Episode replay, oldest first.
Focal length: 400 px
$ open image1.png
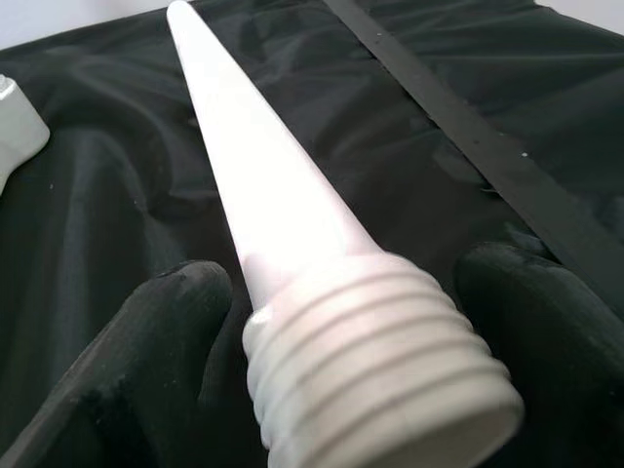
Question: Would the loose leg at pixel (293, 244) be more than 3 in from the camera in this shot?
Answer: Yes

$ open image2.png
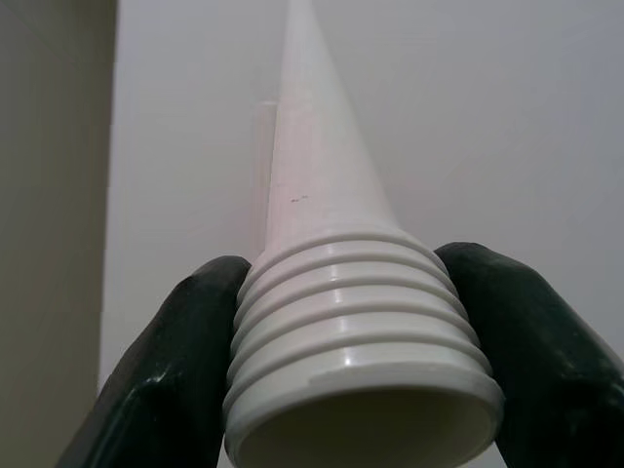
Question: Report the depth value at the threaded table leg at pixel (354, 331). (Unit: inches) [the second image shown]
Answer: 2.2 in

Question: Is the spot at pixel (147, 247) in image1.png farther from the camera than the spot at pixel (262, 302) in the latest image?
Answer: Yes

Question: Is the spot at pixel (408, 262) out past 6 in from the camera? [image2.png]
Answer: No

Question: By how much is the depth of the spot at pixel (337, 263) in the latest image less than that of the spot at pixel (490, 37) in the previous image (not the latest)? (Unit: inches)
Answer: 6.4 in

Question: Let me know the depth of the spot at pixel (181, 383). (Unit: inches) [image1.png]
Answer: 2.7 in

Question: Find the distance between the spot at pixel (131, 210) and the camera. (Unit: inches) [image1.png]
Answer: 6.7 in

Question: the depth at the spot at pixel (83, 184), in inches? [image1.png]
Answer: 7.3 in

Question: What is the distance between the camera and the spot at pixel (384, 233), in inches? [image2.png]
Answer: 2.8 in

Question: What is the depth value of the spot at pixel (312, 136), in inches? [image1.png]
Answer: 7.4 in

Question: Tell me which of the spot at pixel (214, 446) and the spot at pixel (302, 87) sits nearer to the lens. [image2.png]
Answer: The spot at pixel (214, 446)

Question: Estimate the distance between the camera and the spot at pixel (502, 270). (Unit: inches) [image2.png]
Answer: 2.8 in

